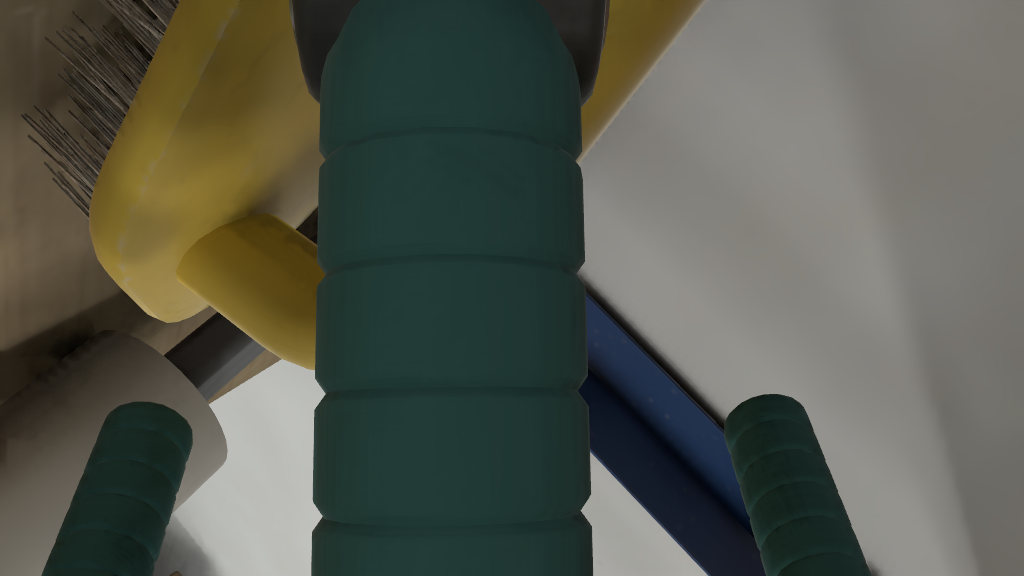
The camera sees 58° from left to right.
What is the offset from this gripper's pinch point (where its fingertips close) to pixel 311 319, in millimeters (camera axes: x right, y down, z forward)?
(-30, 6, 38)

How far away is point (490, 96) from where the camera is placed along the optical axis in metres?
0.043

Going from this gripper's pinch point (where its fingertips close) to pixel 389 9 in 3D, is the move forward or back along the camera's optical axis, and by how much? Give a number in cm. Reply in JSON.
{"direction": "back", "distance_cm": 8.9}

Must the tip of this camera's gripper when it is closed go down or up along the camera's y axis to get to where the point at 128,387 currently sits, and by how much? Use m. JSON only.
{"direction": "down", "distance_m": 0.026}

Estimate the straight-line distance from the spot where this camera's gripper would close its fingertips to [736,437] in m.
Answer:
0.052

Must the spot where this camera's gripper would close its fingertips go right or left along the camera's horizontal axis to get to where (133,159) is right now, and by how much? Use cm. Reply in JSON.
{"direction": "left", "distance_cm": 5.6}

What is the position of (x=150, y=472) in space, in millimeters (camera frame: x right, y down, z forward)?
(-53, 27, 135)

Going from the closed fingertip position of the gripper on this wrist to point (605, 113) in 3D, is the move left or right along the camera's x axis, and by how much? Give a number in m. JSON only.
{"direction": "right", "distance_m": 0.022}

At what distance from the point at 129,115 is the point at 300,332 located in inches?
1.89

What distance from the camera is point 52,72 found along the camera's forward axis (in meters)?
0.171

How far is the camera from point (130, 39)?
0.180m

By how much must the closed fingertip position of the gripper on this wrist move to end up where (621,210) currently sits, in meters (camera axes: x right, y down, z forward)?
(0.058, -0.035, 0.288)

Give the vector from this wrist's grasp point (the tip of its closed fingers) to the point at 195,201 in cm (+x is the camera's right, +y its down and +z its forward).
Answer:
(-5.1, -1.5, 3.7)

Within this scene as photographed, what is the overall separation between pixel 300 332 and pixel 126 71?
0.182 feet

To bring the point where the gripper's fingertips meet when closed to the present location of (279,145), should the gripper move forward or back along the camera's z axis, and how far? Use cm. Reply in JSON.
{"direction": "forward", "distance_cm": 4.5}

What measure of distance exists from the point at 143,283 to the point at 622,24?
0.108 meters

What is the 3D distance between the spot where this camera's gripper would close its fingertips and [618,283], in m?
0.314

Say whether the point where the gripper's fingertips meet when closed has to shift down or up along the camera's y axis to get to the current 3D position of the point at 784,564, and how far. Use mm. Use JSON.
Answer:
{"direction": "down", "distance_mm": 39}

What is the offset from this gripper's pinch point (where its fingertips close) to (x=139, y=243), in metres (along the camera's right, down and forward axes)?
(-0.060, -0.007, 0.034)

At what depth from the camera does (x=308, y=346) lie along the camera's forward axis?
0.563 ft
